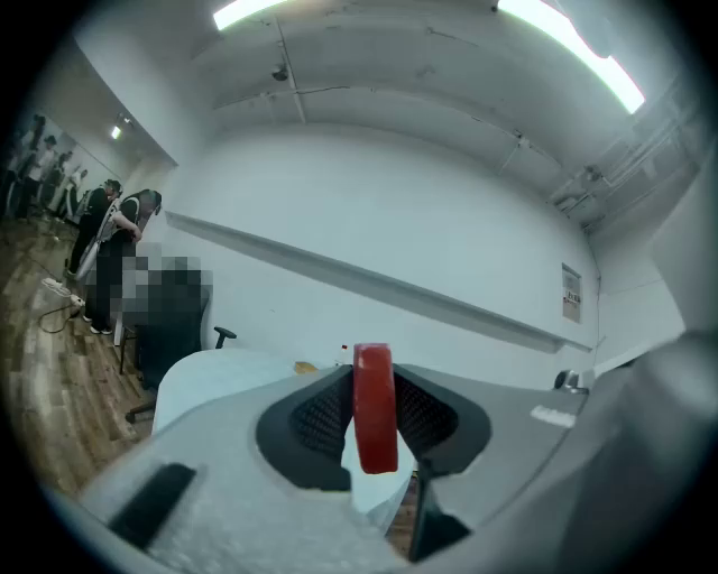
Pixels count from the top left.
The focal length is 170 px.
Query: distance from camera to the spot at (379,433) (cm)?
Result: Approximately 7.9 centimetres.
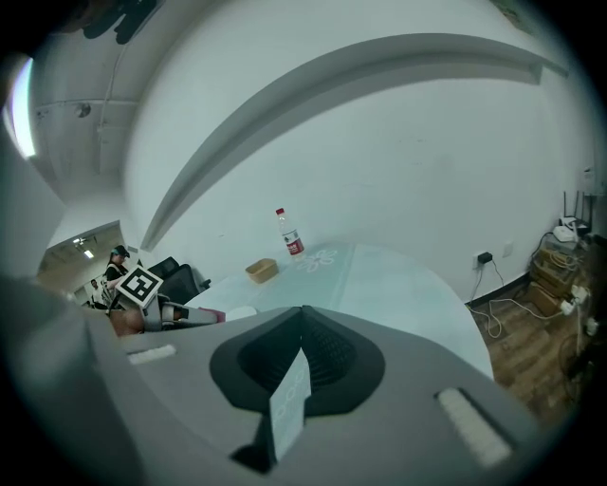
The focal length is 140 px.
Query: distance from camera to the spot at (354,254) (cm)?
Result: Approximately 45.0 centimetres.
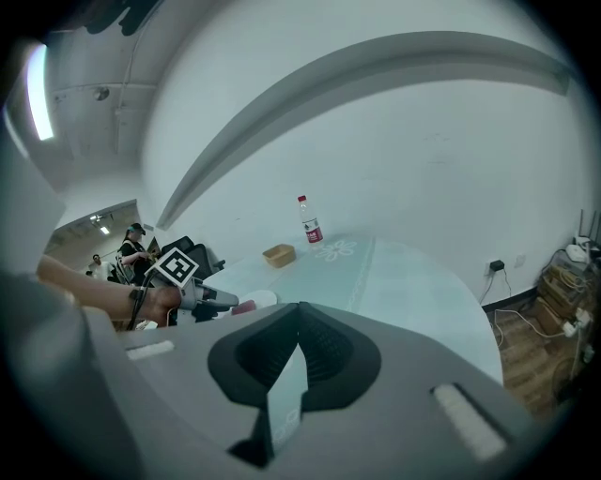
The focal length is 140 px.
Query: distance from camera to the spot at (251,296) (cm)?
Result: Approximately 38.5 centimetres.
